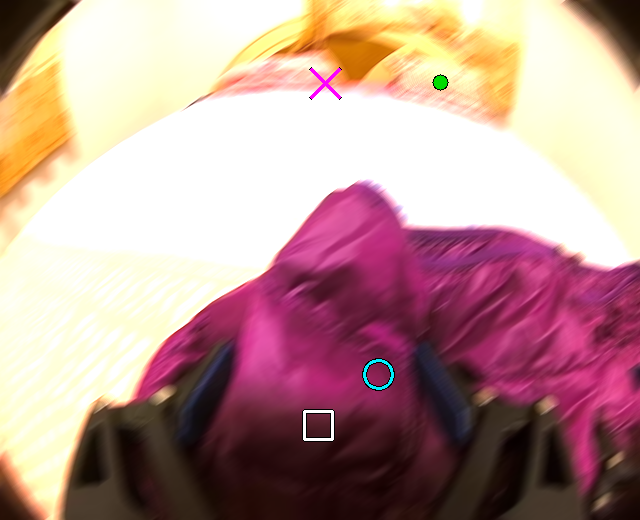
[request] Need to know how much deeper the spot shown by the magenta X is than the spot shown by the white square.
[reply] 82.3cm.
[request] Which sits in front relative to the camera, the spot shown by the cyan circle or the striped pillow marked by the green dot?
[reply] The spot shown by the cyan circle.
